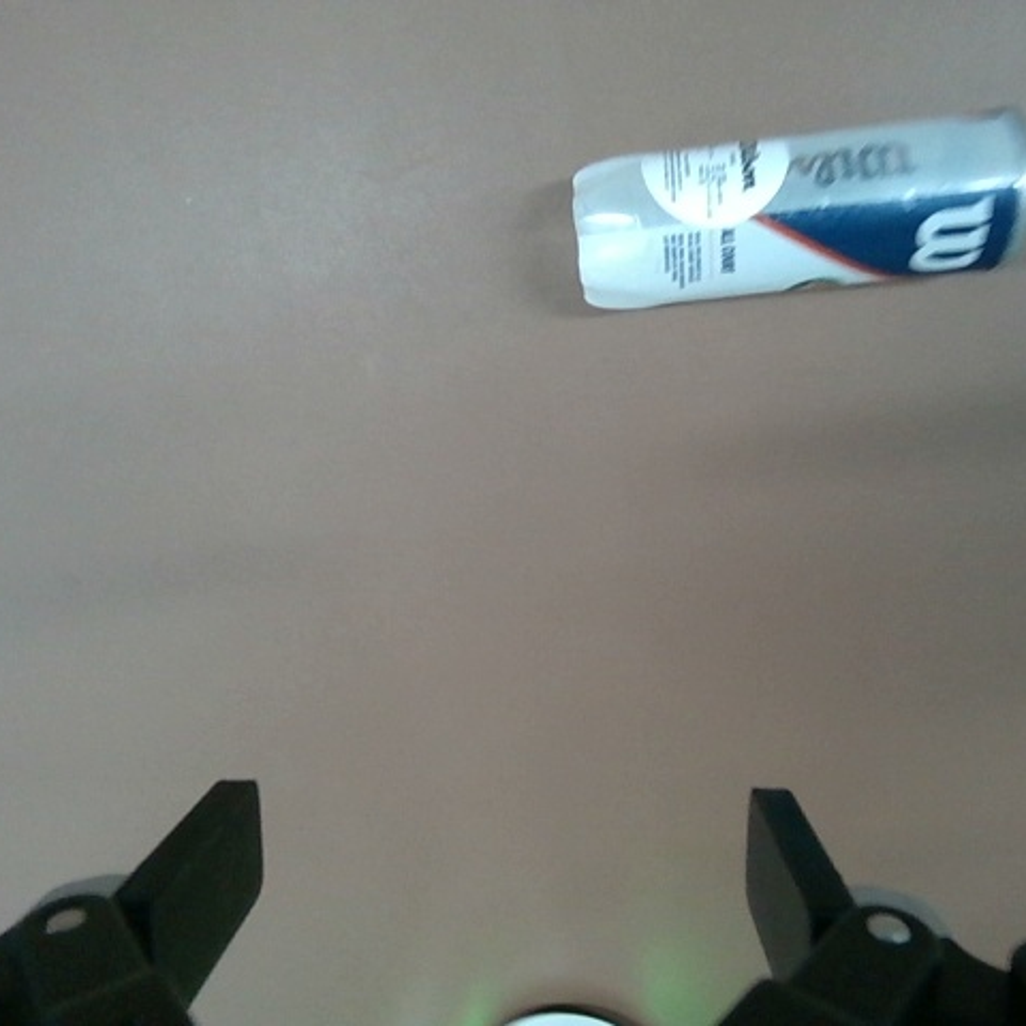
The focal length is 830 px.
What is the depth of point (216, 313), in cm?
49.9
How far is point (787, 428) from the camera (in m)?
0.493
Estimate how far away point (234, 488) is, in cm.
53.6
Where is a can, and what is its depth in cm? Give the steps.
Position in the image: (896, 201)
Endpoints: (800, 138), (818, 284)
Span in pixels = √((818 − 800)² + (284 − 138)²) = 147 px
Real span ≈ 6.9 cm
Depth = focal length × real span ÷ span in pixels = 830 × 6.9 ÷ 147 = 39.0 cm
